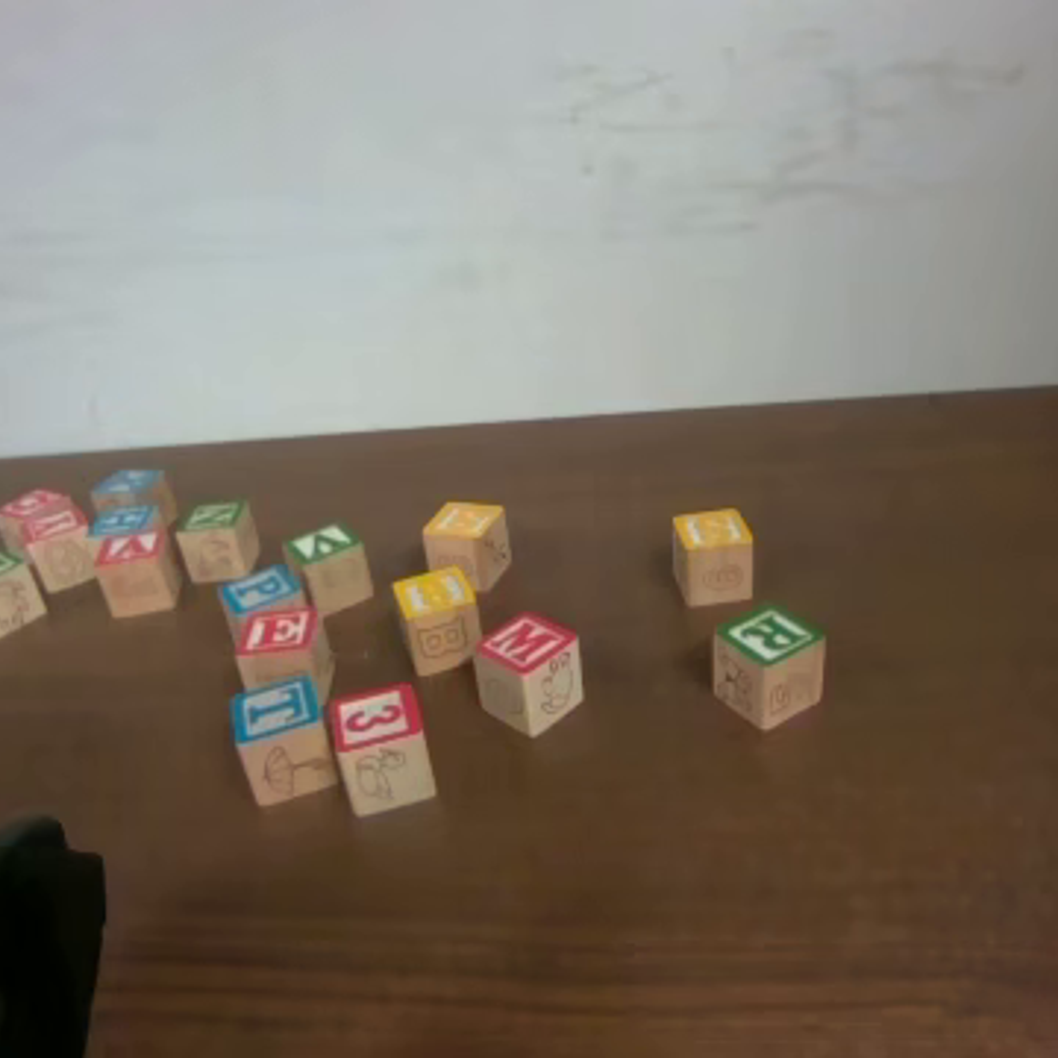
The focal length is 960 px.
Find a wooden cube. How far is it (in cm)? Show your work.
Location: (771, 645)
Edge pixels: (768, 606), (768, 727)
Size in pixels = 727 - 606 = 121 px
Physical size ~ 4.5 cm
Depth = focal length * physical size / size in pixels = 960 * 4.5 / 121 = 35.7 cm
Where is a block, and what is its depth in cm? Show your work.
Location: (530, 680)
Edge pixels: (527, 615), (527, 733)
Size in pixels = 733 - 615 = 118 px
Physical size ~ 4.5 cm
Depth = focal length * physical size / size in pixels = 960 * 4.5 / 118 = 36.6 cm
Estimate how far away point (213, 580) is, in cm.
48.7
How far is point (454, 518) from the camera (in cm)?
45.3
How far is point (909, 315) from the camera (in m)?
0.582
